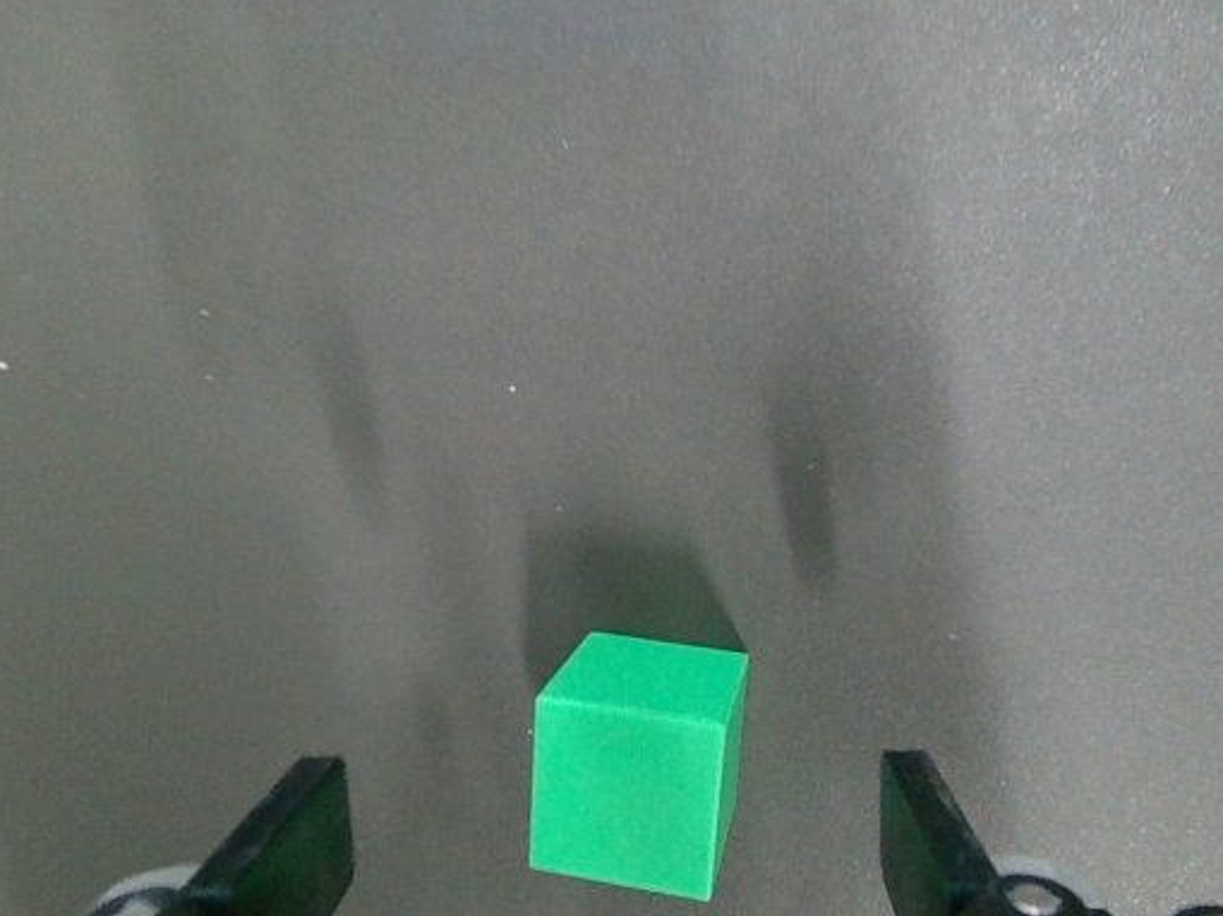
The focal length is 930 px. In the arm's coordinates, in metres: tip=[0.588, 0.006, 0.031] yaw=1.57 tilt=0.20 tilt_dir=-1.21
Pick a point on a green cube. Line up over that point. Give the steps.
Green cube: pixel (639, 718)
Going straight down, the gripper lands at: (624, 803)
Gap right in the image ≈ 0.003 m
Gap up in the image ≈ 0.017 m
Image right, in the arm's axes = (cos(yaw), sin(yaw)) = (cos(1.57), sin(1.57)) = (0.001, 1.000)
Image up, in the arm's axes = (-sin(yaw), cos(yaw)) = (-1.000, 0.001)
Move = gap right * image right + gap up * image up = 0.003 * (0.001, 1.000) + 0.017 * (-1.000, 0.001) = (-0.017, 0.003) m
Goal = tip + move = (0.588, 0.006) + (-0.017, 0.003) = (0.571, 0.009) m
Distance to move = sqrt((-0.017)^2 + 0.003^2) = 0.017 m
Lined up to begin with (within 0.02 m)? 0.017 < 0.02, so yes
